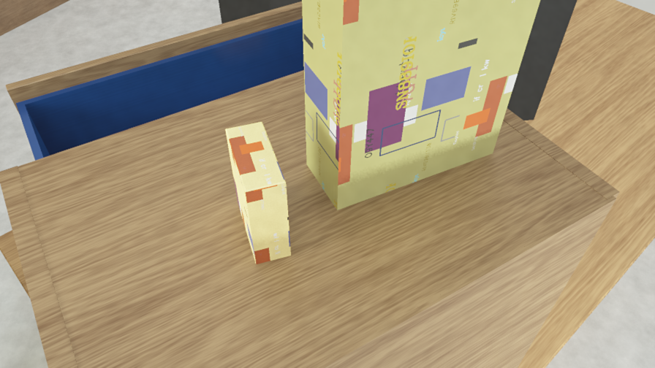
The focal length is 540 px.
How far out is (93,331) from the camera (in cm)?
36.7

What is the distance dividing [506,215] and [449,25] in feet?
0.553

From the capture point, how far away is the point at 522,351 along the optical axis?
64.1 cm

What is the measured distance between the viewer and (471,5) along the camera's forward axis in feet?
1.177

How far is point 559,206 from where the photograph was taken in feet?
1.475

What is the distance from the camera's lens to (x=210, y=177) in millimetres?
470

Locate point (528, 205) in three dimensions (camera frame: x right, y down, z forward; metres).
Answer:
(0.168, 0.018, 0.450)

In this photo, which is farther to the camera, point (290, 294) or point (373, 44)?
point (290, 294)

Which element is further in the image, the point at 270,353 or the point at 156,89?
the point at 156,89

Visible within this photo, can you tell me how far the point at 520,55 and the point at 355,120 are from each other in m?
0.145

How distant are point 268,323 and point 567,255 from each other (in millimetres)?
285

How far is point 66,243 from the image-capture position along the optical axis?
41.9 centimetres

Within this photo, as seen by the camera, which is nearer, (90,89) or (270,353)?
(270,353)

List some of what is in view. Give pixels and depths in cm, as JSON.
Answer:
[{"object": "box", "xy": [259, 191], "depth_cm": 35.2}]

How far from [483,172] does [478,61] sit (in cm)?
11.5

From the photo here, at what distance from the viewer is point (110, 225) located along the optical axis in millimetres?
431

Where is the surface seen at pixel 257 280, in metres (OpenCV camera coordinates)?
(-0.052, 0.071, 0.397)

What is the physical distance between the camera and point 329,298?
0.386m
